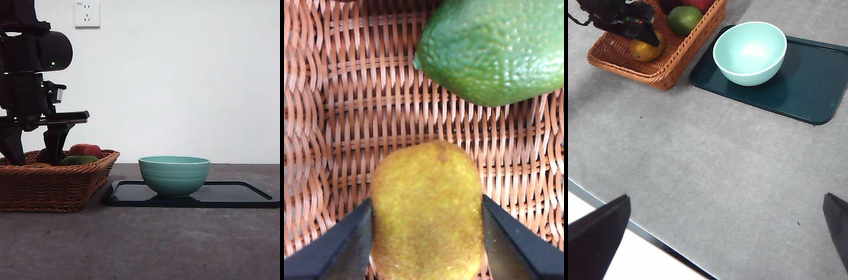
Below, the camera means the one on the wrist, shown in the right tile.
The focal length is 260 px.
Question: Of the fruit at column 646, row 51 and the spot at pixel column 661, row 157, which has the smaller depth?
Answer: spot at pixel column 661, row 157

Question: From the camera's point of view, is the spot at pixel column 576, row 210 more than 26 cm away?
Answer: yes

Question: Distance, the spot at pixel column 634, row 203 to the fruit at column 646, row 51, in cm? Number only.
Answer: 27.7

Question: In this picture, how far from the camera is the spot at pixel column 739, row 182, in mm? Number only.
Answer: 380

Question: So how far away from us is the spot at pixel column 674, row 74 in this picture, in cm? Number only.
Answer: 48.5

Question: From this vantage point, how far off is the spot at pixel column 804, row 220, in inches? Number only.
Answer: 13.1

